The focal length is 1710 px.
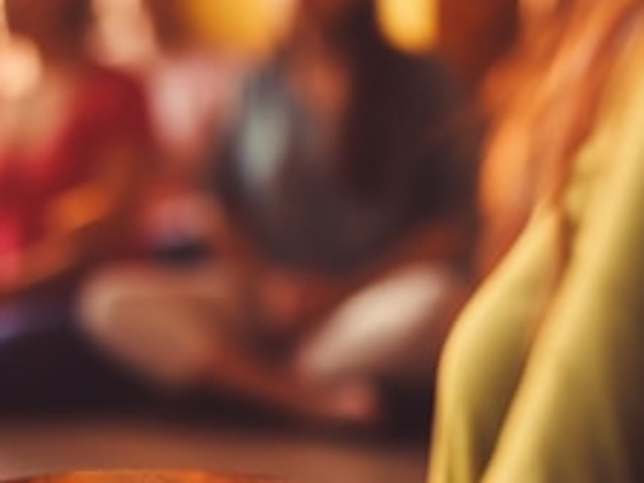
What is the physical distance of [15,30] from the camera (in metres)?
3.69

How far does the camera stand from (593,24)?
86cm

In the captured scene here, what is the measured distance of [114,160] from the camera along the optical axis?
3.69m

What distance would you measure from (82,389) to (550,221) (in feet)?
9.34

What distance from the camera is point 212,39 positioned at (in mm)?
6227

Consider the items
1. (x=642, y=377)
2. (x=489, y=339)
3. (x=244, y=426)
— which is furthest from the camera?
(x=244, y=426)

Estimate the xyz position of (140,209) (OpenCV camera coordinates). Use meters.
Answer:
(-0.40, -0.07, 3.74)

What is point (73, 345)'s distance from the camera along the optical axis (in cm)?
350

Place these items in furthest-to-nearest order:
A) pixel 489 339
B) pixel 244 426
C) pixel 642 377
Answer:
pixel 244 426 → pixel 489 339 → pixel 642 377

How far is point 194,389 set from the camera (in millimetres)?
3433

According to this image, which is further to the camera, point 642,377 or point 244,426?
point 244,426

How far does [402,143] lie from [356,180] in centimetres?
12

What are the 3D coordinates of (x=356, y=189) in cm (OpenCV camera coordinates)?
(7, -11, 351)

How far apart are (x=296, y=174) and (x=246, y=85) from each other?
24 centimetres

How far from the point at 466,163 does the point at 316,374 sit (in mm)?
559

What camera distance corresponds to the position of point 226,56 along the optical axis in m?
5.67

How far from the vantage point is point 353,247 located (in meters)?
3.54

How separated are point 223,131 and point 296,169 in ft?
0.76

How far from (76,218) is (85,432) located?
1.95ft

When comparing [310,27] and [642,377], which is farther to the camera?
[310,27]

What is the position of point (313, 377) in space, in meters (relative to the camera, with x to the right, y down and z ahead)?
(-0.02, 0.27, 3.38)

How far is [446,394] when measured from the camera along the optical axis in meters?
0.81
